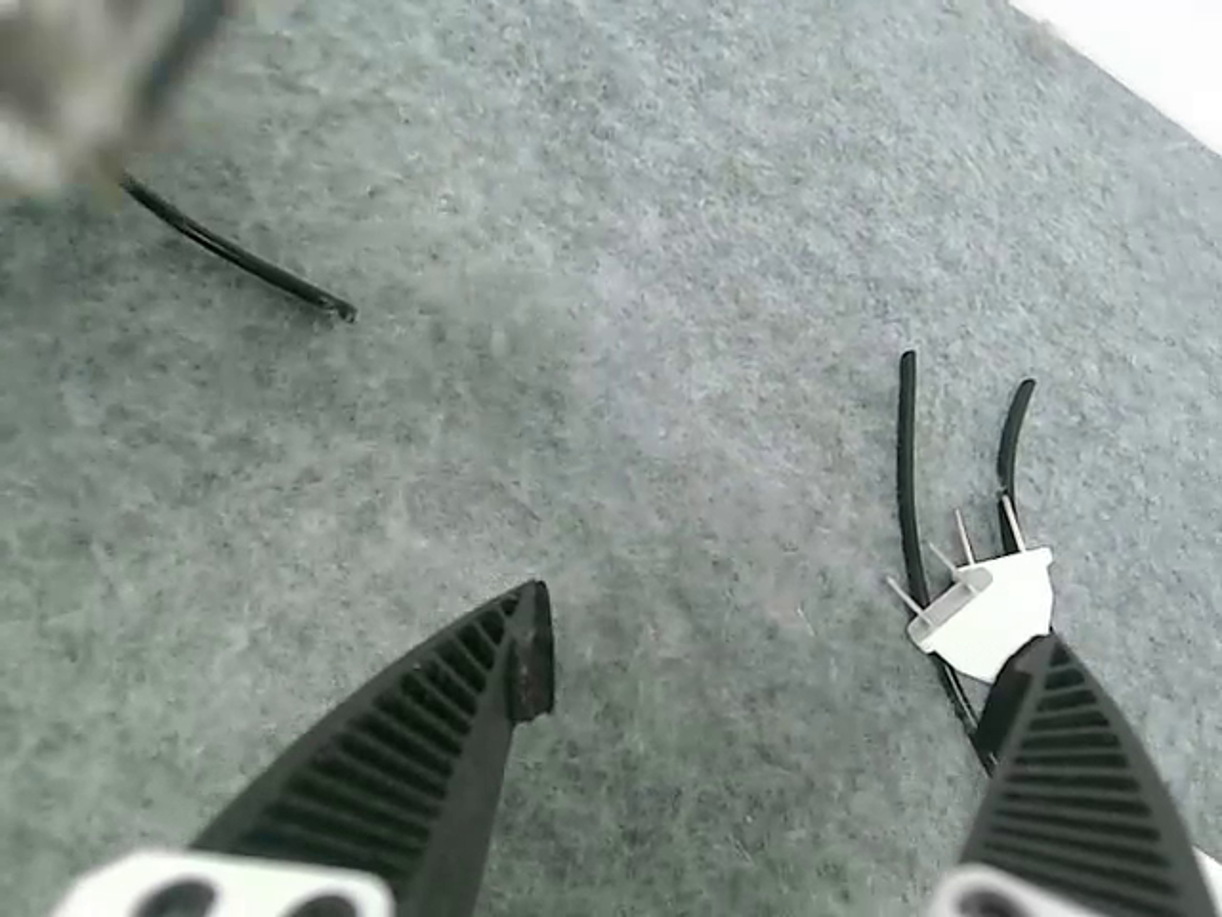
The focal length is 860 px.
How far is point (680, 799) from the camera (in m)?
0.169
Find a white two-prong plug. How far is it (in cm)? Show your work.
Location: (995, 610)
Opposite edges: (920, 646), (1027, 550)
Span in the image = sqrt((1027 - 920)^2 + (646 - 550)^2) = 144 px
True span ≈ 3.6 cm
Depth = focal length * true span / span in the image = 860 * 3.6 / 144 = 21.5 cm
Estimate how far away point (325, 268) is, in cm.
18.4
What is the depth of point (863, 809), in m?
0.183
